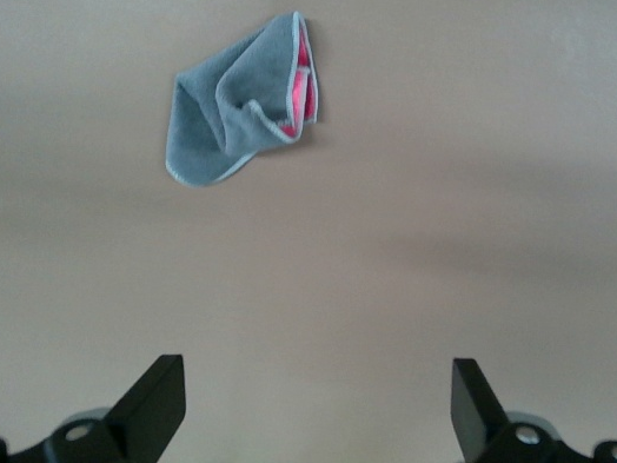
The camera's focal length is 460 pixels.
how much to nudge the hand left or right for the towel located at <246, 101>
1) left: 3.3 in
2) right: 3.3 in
1)
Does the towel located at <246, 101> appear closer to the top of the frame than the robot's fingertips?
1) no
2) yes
2)
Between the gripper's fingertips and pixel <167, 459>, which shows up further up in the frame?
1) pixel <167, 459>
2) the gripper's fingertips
2)
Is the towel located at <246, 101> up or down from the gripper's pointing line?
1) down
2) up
2)
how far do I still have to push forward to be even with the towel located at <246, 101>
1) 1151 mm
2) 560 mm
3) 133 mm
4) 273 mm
4)
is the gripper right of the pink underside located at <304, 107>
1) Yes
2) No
1)
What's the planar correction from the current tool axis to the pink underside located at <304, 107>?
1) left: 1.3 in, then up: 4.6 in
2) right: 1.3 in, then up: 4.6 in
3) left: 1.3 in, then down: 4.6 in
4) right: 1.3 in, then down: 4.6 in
1)
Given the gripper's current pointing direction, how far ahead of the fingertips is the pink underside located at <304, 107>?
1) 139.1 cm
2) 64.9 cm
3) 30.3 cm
3)
